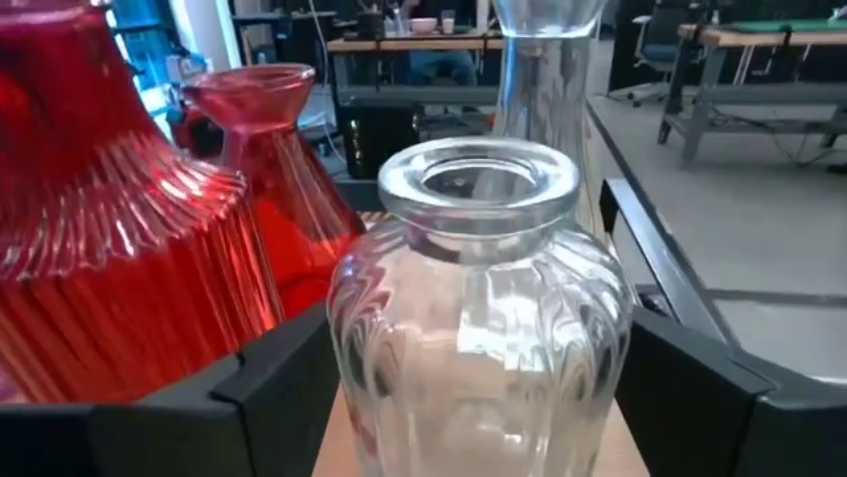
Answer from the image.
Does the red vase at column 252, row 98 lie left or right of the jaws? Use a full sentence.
To line up with the red vase at column 252, row 98, the gripper must shift left.
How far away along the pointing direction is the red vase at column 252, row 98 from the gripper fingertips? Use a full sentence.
The approach-axis offset between the TCP and the red vase at column 252, row 98 is 5.2 cm.
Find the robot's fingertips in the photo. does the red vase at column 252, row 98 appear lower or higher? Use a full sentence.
The red vase at column 252, row 98 is higher in the photo.
